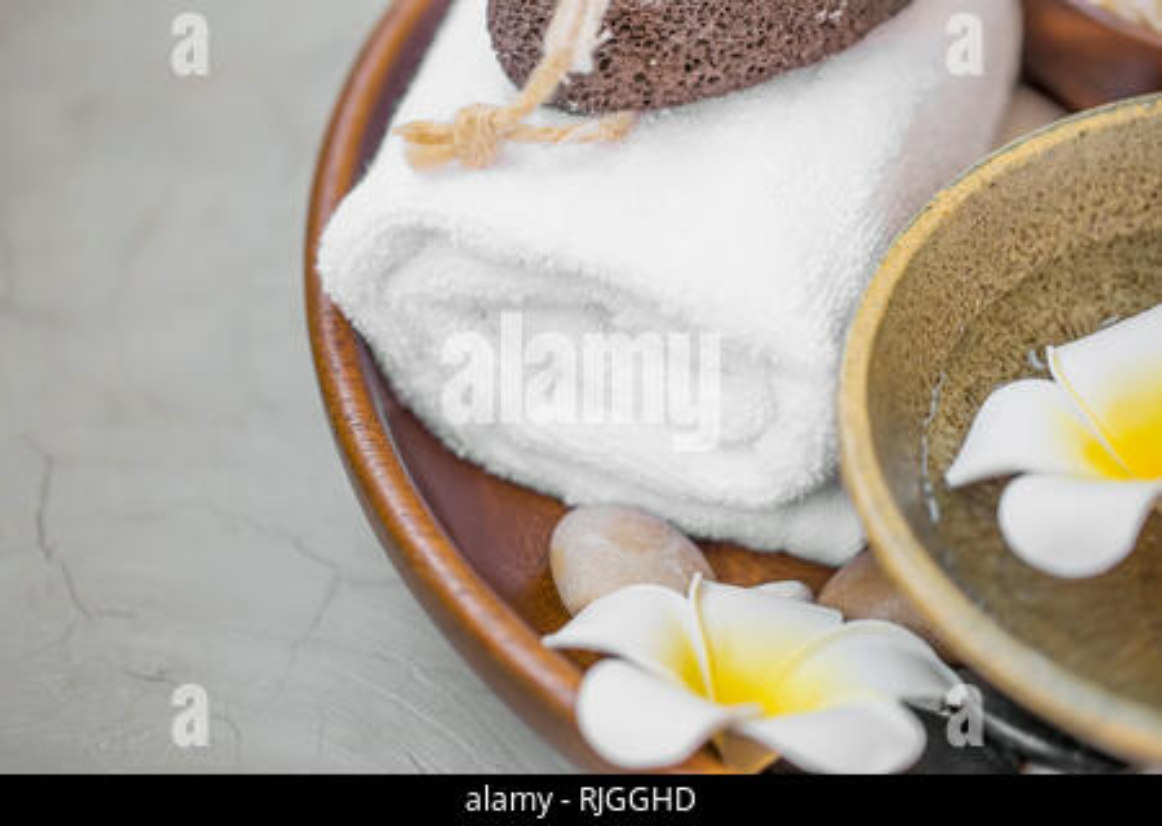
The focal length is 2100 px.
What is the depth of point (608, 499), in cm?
41.2
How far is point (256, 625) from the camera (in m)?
0.415
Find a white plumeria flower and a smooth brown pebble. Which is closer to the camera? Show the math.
White plumeria flower: at (747, 682), depth ≈ 35.2 cm
Smooth brown pebble: at (618, 553), depth ≈ 38.8 cm
Compare the depths: 35.2 < 38.8
Closer: white plumeria flower
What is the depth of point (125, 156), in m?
0.512
